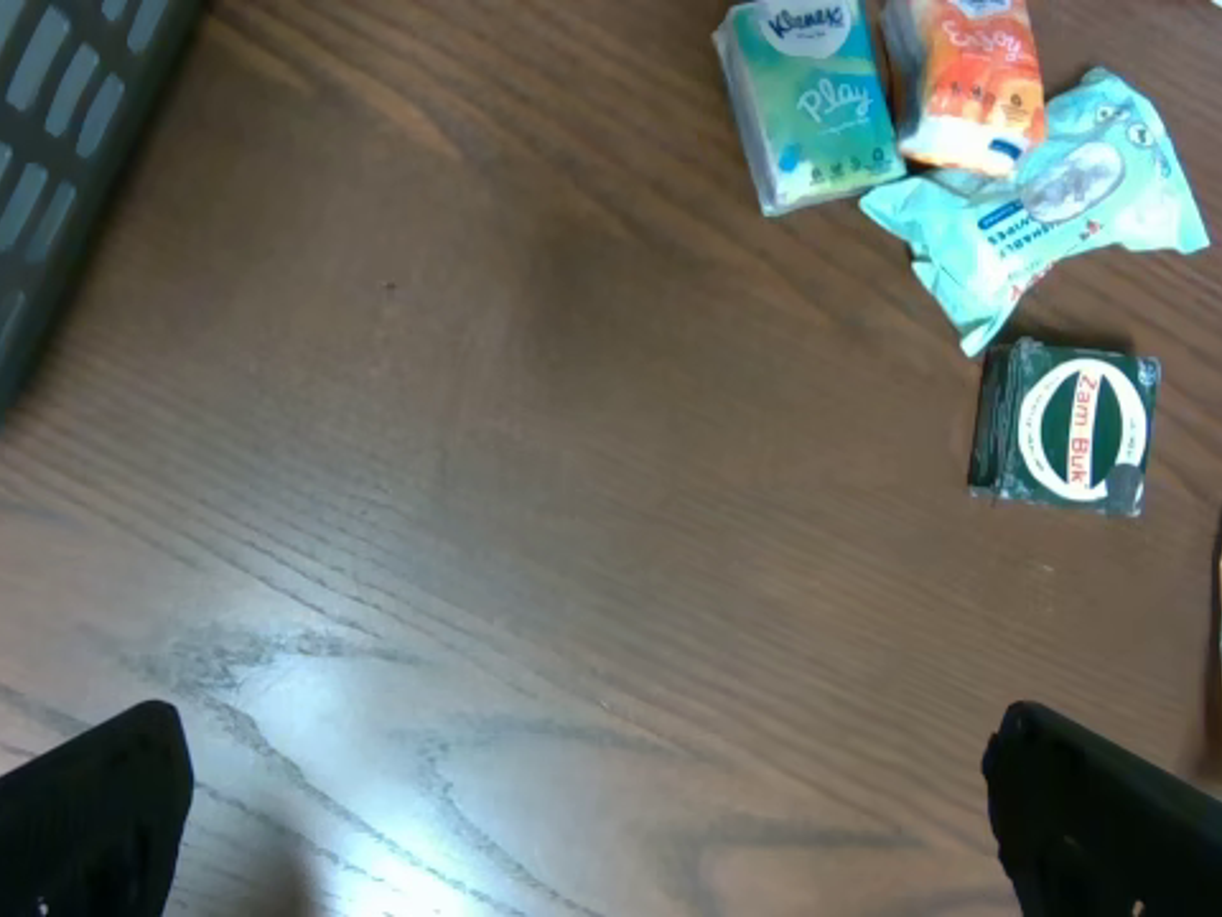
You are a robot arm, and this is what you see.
**Question:** I'd like to know the width of the dark green packet. Roughly is fine.
**Answer:** Close to 66 mm.

